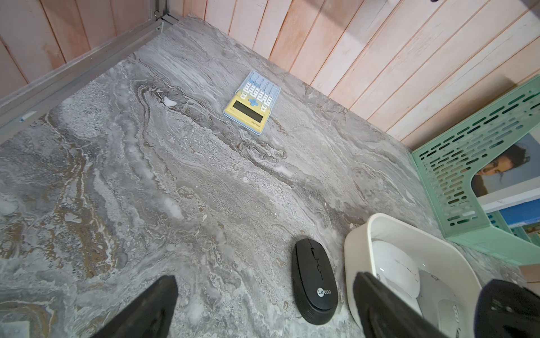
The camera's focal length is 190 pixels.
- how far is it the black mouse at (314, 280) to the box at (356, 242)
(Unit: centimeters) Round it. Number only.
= 10
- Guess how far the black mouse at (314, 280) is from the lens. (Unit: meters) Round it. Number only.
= 0.24
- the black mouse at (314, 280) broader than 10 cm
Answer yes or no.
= no
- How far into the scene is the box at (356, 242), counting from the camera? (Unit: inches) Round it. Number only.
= 11
